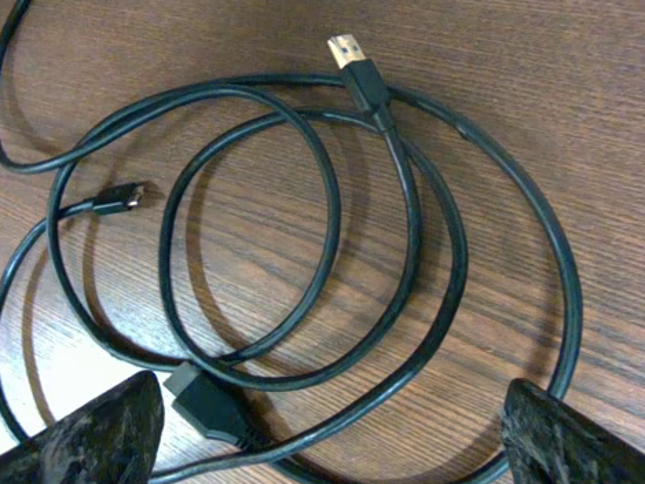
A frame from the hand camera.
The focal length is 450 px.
The 3D distance between the surface at (x=619, y=319) and the surface at (x=490, y=336) comes to 4.3 centimetres.
Straight-line distance, the surface at (x=553, y=28) to the surface at (x=504, y=366): 13.1 centimetres.
Between the surface at (x=90, y=178) and the surface at (x=619, y=319), the lens is nearest to the surface at (x=619, y=319).
Along the depth axis, the surface at (x=553, y=28) lies beyond the surface at (x=135, y=429) by 8.8 centimetres.
